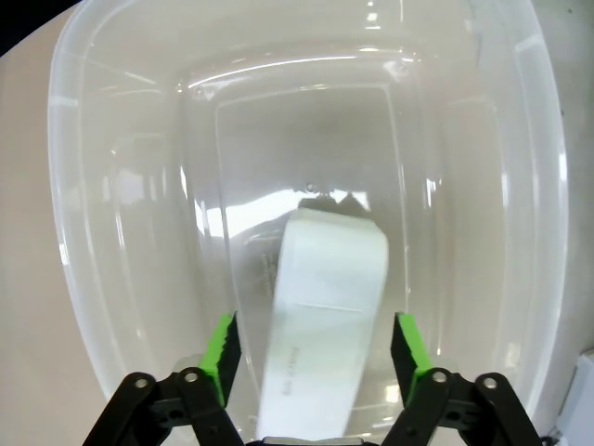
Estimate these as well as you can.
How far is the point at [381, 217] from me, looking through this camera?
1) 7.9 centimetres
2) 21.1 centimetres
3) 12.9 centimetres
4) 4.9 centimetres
2
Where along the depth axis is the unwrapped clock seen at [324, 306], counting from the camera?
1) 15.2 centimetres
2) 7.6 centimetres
1
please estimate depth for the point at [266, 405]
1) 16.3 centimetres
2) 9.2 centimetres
1
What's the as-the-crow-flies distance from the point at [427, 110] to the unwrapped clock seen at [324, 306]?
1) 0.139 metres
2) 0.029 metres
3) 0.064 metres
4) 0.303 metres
1
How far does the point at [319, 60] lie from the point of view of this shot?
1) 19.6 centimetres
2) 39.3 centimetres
1
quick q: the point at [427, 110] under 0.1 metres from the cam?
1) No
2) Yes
1
